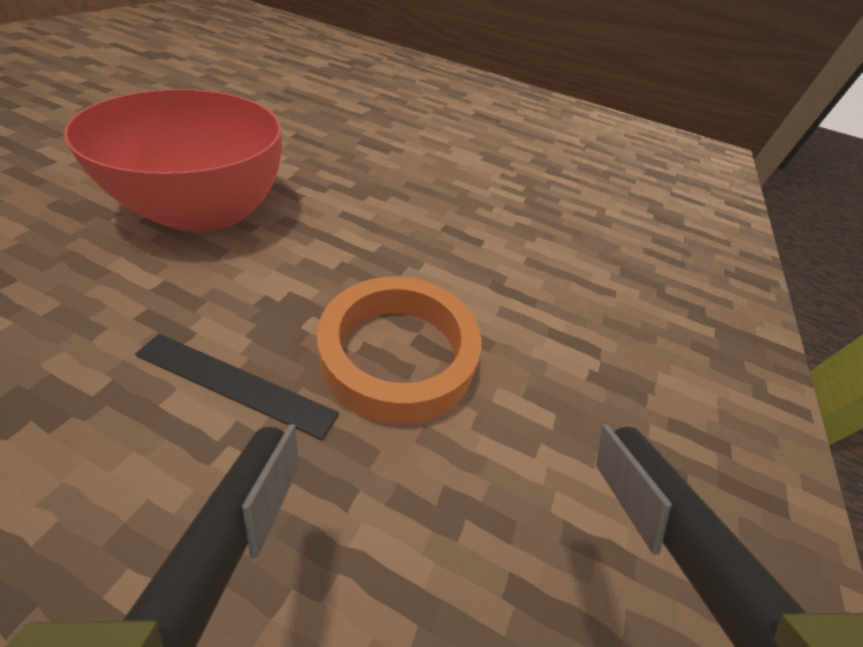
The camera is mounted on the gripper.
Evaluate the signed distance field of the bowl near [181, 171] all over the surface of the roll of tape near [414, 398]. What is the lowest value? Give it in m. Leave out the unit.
0.11
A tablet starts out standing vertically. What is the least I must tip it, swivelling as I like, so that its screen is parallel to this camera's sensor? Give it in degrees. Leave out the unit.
47
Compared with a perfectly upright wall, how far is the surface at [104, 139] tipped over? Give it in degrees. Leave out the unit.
15
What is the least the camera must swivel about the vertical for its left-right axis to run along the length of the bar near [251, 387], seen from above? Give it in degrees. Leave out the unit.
21
